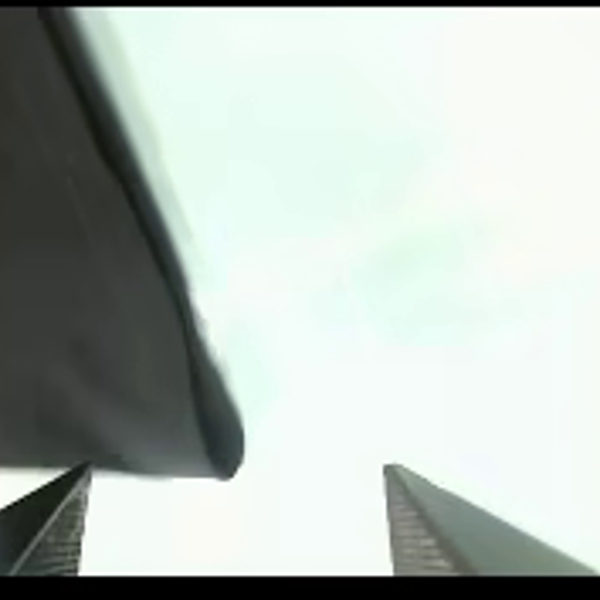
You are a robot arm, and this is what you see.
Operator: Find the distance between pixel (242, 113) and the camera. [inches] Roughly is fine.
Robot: 7
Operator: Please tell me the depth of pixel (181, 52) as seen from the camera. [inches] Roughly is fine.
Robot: 7
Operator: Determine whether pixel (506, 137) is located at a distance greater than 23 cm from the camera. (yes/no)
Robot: no
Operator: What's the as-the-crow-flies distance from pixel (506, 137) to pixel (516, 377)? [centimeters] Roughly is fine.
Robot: 6
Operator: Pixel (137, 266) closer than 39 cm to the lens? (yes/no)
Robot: yes
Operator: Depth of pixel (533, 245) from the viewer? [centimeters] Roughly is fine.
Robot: 17
